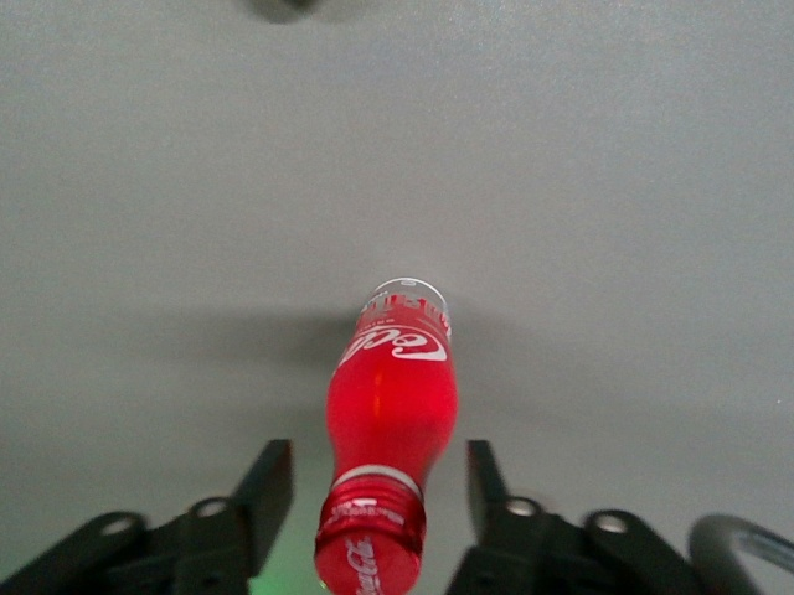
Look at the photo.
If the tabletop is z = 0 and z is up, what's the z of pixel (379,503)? 182 mm.
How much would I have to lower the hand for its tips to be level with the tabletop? 140 mm.
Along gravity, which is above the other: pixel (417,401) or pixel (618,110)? Pixel (417,401).
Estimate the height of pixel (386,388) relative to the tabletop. 140 mm.
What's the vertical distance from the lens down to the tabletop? 273 mm.
